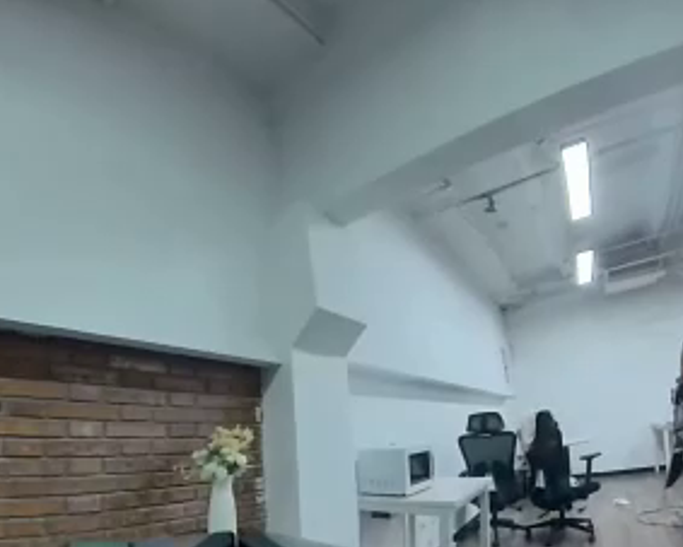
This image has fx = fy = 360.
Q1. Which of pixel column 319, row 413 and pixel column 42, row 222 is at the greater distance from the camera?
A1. pixel column 319, row 413

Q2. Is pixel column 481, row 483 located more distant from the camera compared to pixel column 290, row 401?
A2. yes

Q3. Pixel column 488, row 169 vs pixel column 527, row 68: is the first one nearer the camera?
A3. no

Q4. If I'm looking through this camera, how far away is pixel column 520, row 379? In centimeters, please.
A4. around 489 cm

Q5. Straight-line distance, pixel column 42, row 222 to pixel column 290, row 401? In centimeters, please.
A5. around 100 cm

